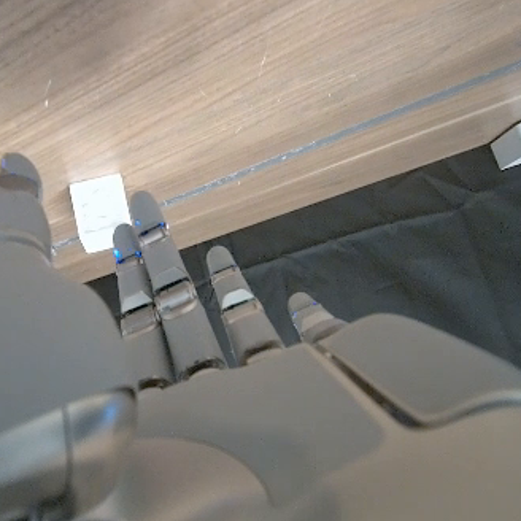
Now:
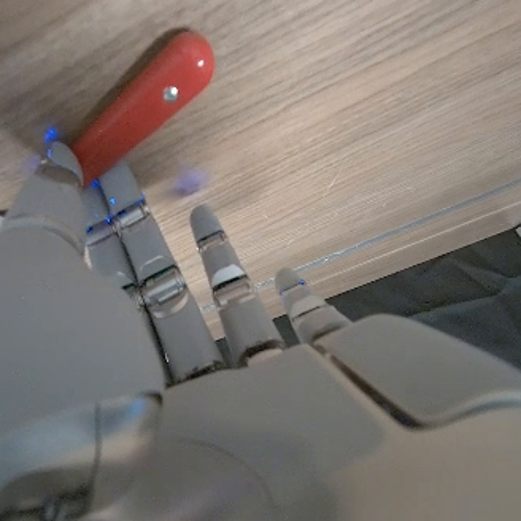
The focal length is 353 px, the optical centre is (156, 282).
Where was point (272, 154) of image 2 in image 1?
[191, 18]
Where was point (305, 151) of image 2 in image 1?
[225, 18]
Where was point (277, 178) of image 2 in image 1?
[204, 48]
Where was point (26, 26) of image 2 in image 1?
out of view
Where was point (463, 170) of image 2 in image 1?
[404, 59]
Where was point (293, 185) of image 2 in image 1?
[222, 57]
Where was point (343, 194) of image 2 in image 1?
[279, 75]
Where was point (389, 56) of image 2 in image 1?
out of view
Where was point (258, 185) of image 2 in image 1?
[186, 53]
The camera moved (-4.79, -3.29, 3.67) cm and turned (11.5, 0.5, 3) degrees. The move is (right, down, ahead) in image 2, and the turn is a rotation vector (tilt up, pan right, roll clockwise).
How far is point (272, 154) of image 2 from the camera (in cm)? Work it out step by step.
In image 1: (191, 18)
Lens distortion: small, but non-square pixels can throw off triangulation
Depth ≈ 18.3 cm
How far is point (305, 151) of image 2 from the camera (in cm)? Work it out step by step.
In image 1: (225, 18)
Lens distortion: small, but non-square pixels can throw off triangulation
Depth ≈ 18.8 cm
